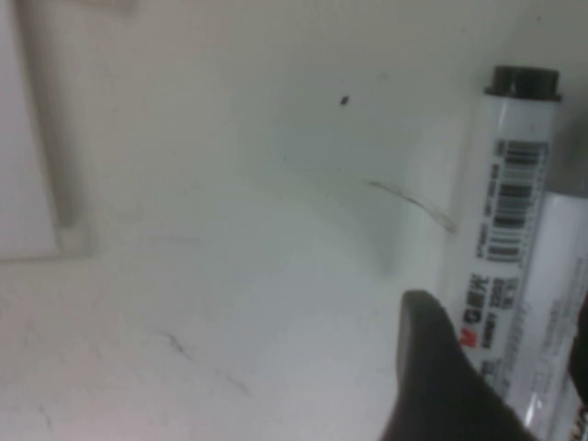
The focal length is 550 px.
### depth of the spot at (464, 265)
0.122 metres

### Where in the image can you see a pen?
(500, 230)

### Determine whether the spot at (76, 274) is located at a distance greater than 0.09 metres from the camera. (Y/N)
Y

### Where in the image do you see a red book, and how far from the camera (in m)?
no red book in view

